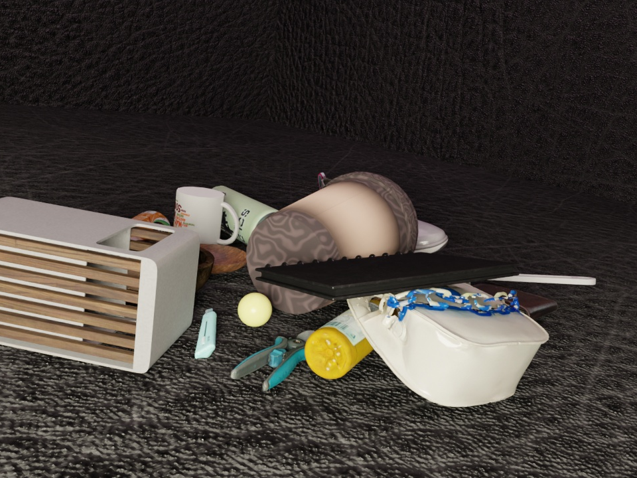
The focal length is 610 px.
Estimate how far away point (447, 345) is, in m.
0.618
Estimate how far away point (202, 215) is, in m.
0.942
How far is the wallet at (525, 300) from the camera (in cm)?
93.0
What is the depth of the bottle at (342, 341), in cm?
69.3
